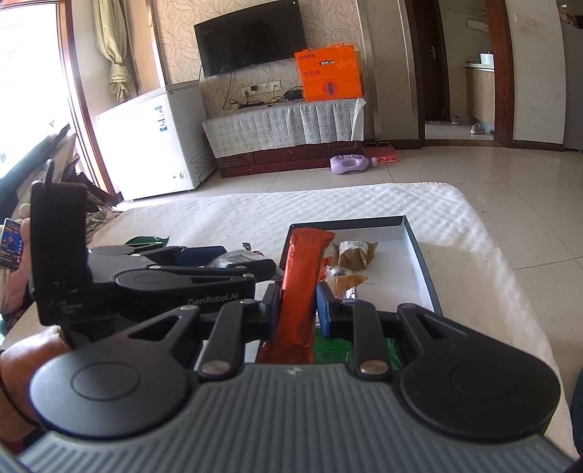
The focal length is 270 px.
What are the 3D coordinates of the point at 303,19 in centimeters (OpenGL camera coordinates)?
(5.7, 170.1, -176.5)

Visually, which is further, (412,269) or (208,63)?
(208,63)

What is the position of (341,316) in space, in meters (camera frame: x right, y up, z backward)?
(0.016, -0.033, -0.092)

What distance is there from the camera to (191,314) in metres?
0.080

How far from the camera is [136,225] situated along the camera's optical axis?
613mm

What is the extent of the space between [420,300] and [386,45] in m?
2.216

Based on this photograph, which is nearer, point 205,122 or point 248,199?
point 248,199

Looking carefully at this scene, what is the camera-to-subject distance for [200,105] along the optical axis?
2103 millimetres

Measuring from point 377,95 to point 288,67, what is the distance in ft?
2.586

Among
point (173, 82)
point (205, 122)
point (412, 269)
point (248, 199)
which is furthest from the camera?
point (173, 82)

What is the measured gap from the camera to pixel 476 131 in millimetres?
2450

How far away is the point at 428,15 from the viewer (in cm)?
237.9

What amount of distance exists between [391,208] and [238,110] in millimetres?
1988

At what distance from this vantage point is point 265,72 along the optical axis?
6.780ft

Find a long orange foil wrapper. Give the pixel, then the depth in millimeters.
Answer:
[301,284], 139 millimeters

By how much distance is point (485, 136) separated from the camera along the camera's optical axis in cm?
233.2

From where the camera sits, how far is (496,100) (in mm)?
1932

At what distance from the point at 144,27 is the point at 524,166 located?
12.280ft
